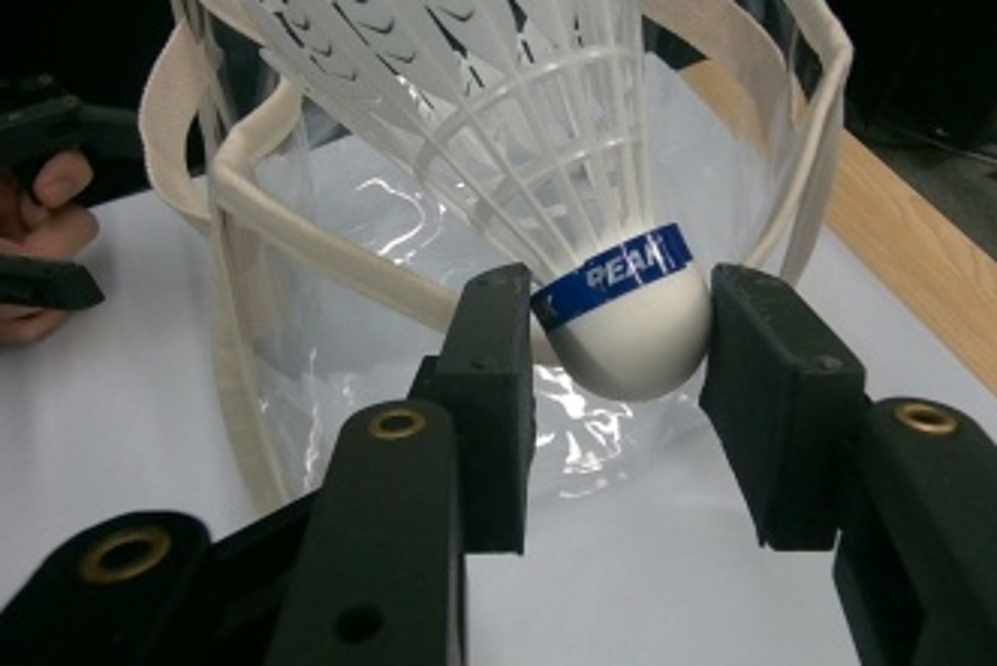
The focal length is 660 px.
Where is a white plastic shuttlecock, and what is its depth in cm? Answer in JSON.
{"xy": [471, 67], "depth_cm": 9.7}
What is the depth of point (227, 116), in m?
0.259
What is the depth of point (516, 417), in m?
0.079
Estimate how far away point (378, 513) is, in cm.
6.0
